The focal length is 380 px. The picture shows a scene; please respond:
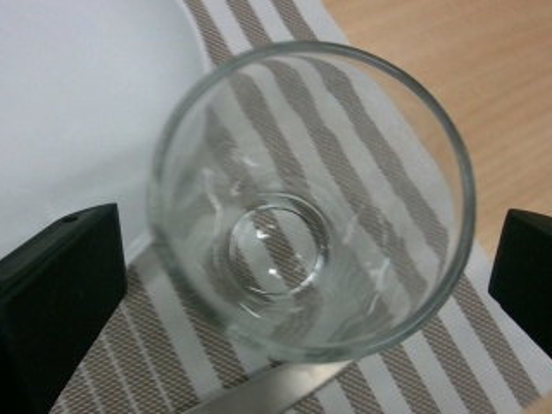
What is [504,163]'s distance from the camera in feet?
0.650

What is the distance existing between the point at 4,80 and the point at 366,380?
0.738ft

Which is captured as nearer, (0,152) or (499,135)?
(0,152)

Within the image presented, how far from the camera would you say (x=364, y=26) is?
0.210 metres

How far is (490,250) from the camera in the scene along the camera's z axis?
0.612 ft

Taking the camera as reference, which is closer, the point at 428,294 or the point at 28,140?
the point at 428,294

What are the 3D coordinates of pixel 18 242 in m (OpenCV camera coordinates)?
(-0.115, 0.016, 0.164)

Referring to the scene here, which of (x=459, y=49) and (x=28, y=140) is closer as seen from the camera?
(x=28, y=140)

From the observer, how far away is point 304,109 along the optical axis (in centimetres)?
10.7

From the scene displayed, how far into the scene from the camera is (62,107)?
0.182 metres

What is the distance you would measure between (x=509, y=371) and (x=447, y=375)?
0.099ft

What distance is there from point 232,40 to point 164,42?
0.036 meters

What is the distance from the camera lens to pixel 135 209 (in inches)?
6.56

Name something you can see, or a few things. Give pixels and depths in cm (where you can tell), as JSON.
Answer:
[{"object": "striped mat", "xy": [463, 288]}, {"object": "white plate", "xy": [19, 111], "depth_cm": 18.0}, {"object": "upright glass", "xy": [311, 200]}]

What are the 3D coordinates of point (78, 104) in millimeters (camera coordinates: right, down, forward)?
(-97, -51, 183)

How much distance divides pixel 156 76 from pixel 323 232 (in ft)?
0.370

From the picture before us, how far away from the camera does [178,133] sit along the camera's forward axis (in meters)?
0.075

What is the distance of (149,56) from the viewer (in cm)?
18.8
